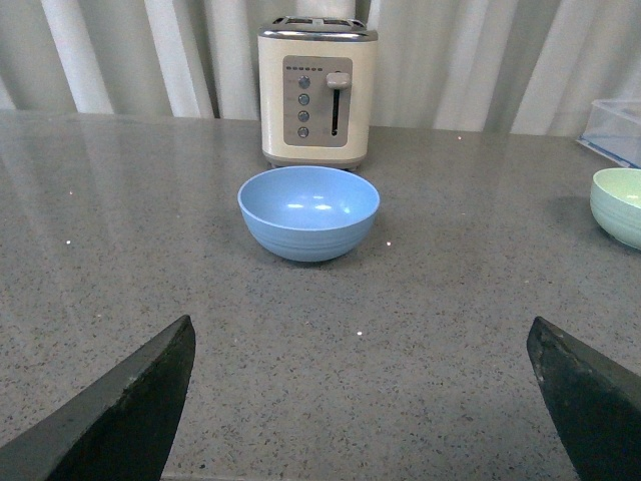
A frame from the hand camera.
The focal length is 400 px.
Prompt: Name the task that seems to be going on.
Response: Picking up or moving a bowl

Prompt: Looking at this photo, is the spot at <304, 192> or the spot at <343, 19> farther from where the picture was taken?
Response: spot at <343, 19>

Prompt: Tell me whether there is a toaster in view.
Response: Yes, there is a toaster in view.

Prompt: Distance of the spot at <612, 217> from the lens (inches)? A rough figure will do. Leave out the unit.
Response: 16

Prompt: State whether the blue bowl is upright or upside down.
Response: The blue bowl is upright.

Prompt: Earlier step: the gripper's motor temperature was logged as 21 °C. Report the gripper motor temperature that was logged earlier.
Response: The logged gripper motor temperature was 21 °C.

